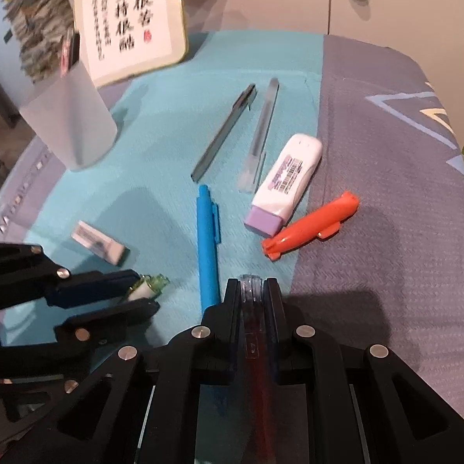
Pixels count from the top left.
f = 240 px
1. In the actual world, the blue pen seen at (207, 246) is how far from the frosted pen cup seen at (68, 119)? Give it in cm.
approx. 16.9 cm
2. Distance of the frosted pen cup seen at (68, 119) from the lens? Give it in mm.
approx. 149 mm
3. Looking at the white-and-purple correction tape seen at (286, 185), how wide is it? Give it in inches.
approx. 1.0 in
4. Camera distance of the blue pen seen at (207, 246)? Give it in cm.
approx. 13.9 cm
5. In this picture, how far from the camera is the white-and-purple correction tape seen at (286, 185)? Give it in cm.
approx. 14.4 cm
